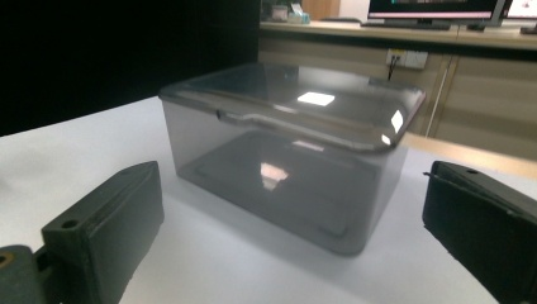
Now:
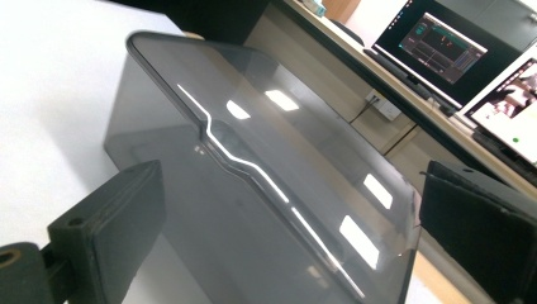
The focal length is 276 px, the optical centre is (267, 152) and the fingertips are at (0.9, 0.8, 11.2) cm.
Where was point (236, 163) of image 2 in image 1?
[246, 119]
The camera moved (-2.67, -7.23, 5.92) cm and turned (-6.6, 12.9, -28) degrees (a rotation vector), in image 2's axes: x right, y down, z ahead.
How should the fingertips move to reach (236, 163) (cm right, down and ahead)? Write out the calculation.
Match in image 1: (246, 119)
Lens distortion: small
Corrected for the turn = (246, 119) rotated by (6.6, -12.9, 28) degrees = (210, 64)
Parallax in y = 64 − 163 = -99 px
Pixels from centre = 64 − 152 = -88 px
Depth = (focal length × move down − pixels from centre × move ahead) / parallax = (276 × (-7.23) − (-88) × 5.92) / (-99) = (-1995.48 − (-520.96)) / (-99) = -1474.52 / (-99) = 14.9 cm
Right of the camera = (x − centre x) × depth / focal length = (236 − 267) × 14.9 / 276 = -1.7 cm
Down from the camera = (y − centre y) × depth / focal length = (163 − 152) × 14.9 / 276 = 0.6 cm
Offset = (right, down, depth) − fingertips = (-1.7, 0.6, 14.9) − (0.9, 0.8, 11.2) = (-2.6, -0.2, 3.7) cm
Is that point where the fingertips would close? no
